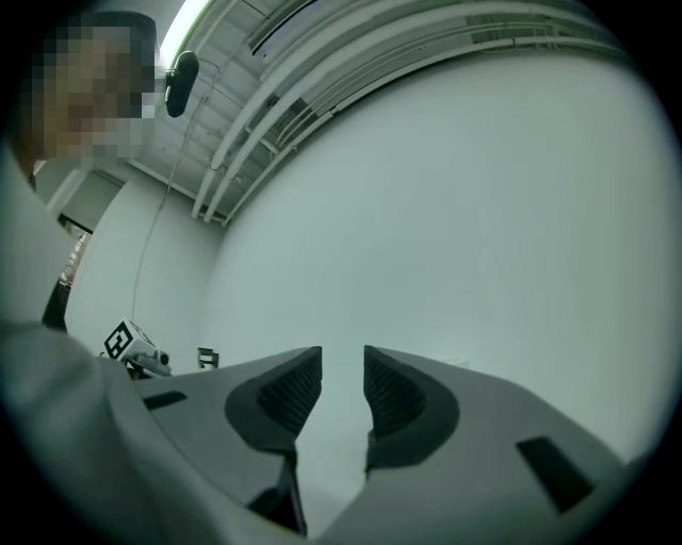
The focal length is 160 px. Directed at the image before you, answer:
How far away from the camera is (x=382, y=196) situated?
384 mm

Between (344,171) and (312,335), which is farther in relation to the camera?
(344,171)

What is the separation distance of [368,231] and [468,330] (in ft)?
0.93

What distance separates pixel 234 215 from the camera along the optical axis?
1798 millimetres

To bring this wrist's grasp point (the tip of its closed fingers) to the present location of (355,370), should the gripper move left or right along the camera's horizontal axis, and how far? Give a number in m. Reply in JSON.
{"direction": "right", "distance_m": 0.034}

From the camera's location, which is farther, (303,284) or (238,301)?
(238,301)

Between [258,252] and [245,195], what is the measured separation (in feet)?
3.62

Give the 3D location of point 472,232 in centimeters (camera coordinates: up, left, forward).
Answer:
(6.5, -22.6, 22.8)

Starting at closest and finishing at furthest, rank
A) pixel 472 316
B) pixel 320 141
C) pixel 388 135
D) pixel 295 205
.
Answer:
pixel 472 316 → pixel 388 135 → pixel 295 205 → pixel 320 141

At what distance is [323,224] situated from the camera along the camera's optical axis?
495mm

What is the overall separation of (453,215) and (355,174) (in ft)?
1.20

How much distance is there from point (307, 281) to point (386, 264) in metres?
0.23

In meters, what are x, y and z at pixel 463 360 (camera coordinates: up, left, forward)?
(-0.129, -0.175, 0.180)

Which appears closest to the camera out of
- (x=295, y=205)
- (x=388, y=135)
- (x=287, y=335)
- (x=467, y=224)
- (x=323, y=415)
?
(x=467, y=224)

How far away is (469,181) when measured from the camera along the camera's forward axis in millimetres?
253

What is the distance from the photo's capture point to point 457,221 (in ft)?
0.82

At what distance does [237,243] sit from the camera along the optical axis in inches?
46.85

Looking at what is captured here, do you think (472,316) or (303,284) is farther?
(303,284)

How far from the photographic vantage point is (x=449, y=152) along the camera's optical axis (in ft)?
0.98

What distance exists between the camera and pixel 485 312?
18.3 centimetres

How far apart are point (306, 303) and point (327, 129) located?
3.974ft

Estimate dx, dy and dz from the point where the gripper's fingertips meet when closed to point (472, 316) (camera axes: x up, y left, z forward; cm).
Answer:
(-1.6, -20.0, 8.6)

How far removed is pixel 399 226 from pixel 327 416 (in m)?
0.43

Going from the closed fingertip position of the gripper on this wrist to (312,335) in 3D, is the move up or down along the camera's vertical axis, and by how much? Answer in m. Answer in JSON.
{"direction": "down", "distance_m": 0.103}

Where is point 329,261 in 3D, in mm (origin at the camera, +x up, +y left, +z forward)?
(23, 29, 416)

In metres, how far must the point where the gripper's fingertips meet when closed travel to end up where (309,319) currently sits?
0.30

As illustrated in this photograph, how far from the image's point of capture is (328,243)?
0.45 meters
